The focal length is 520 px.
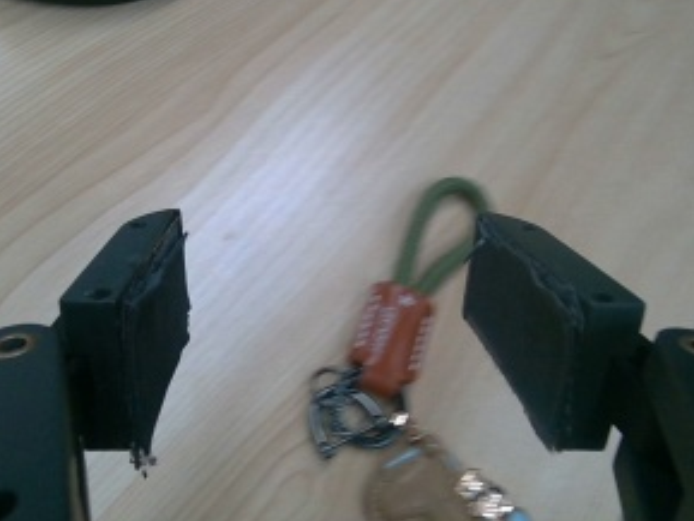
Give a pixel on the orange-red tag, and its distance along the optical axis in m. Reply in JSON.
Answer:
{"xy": [392, 332], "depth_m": 0.193}

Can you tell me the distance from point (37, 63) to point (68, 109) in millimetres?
28

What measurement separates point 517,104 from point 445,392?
0.505ft

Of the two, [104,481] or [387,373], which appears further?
[387,373]

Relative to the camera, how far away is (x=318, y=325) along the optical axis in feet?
0.649

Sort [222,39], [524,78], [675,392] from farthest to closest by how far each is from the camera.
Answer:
1. [524,78]
2. [222,39]
3. [675,392]

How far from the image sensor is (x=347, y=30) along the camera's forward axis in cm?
26.4

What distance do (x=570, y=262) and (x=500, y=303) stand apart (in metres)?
0.016

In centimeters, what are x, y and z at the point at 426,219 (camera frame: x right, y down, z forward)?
(3.3, -1.8, 22.8)

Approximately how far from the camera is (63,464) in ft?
0.168

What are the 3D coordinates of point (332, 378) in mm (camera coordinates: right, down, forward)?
(-6, 43, 191)

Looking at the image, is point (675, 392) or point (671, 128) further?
point (671, 128)

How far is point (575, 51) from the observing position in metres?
0.297

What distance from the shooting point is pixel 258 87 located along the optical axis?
9.29 inches

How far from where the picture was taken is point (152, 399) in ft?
0.280

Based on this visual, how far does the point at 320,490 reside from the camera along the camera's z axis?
6.88 inches

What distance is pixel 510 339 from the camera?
3.95 inches

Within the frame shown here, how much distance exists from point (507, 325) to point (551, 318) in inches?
0.55
